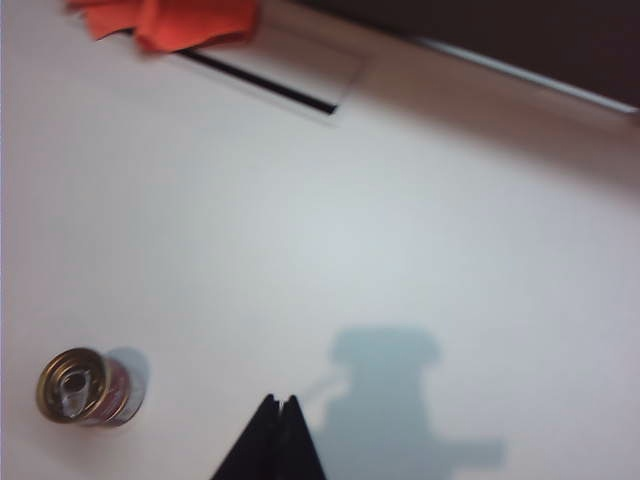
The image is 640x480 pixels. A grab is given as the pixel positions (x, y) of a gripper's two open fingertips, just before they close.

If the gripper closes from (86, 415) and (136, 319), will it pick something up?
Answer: No

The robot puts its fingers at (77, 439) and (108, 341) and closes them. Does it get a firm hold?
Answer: Yes

